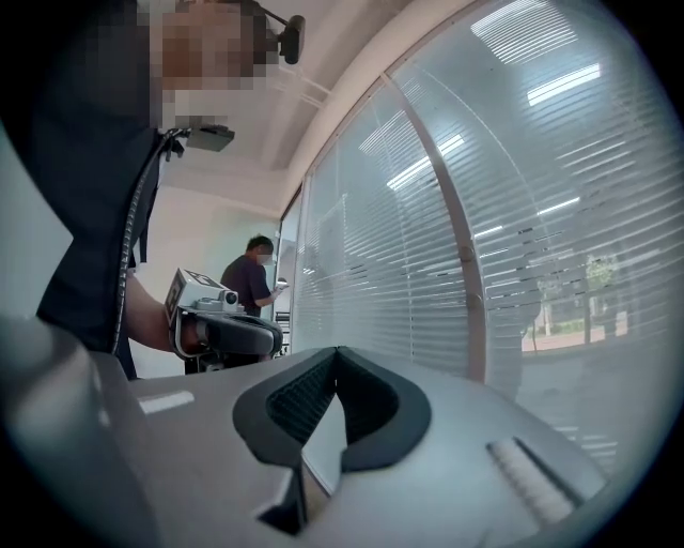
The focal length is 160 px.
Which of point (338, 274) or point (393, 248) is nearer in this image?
point (393, 248)

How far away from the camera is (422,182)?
414mm

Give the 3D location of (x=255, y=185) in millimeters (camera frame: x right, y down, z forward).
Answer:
(-1372, -1364, 2227)

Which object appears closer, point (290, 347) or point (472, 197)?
point (472, 197)

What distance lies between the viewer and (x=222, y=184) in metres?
1.960

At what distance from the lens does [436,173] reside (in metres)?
0.358

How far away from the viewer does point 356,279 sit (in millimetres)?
636

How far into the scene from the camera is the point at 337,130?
1006mm

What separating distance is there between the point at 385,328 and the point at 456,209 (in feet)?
1.252

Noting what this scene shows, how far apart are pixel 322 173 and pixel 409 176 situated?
2.922 feet

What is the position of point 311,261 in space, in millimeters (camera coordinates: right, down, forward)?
(-197, -62, 1029)

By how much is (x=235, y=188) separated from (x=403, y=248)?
2.679 meters

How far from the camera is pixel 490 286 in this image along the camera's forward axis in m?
0.243

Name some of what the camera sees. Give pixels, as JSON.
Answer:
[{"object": "blinds", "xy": [535, 214]}]

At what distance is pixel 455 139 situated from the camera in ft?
1.023

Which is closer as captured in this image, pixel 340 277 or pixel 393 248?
pixel 393 248

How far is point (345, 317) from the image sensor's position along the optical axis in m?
0.658

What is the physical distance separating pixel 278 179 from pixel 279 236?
112.9 cm
